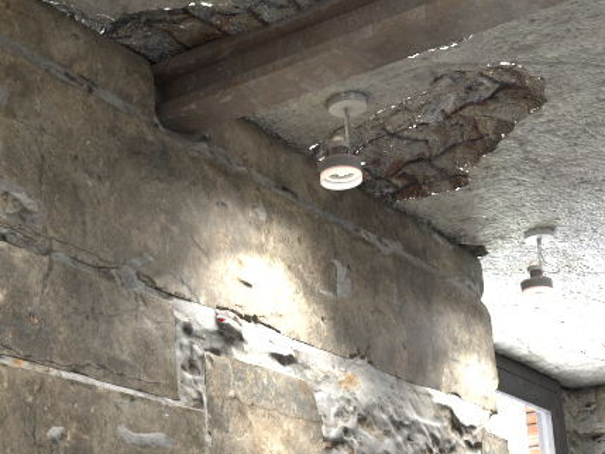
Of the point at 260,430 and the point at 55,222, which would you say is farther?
the point at 260,430

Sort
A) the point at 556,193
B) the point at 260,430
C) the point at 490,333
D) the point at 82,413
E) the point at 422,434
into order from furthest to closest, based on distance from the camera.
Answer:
the point at 490,333, the point at 556,193, the point at 422,434, the point at 260,430, the point at 82,413

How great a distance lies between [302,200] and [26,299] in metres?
0.85

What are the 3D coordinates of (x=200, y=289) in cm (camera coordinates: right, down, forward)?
(-17, 11, 209)

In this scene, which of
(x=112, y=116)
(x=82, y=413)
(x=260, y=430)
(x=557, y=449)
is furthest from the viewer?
(x=557, y=449)

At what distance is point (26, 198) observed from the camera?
177 centimetres

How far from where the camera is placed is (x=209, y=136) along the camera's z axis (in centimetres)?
223

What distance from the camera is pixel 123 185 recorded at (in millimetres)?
1978

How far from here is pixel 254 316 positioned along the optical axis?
222 cm

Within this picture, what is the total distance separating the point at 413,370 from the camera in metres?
2.71

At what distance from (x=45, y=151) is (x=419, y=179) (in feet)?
3.58

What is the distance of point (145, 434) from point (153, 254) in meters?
0.30

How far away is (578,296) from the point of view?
3574 mm

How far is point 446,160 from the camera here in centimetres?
264

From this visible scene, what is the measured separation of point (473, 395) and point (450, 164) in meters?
0.61

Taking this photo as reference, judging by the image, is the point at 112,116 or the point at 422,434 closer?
the point at 112,116

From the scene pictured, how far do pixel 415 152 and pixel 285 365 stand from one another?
1.93ft

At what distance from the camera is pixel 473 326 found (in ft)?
9.96

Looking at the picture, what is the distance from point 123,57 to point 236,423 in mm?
634

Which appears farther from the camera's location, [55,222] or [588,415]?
[588,415]

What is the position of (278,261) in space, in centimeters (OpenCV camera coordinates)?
(-4, 6, 233)

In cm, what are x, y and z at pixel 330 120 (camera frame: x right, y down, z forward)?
(5, -20, 240)

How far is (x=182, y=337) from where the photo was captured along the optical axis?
2.02 metres
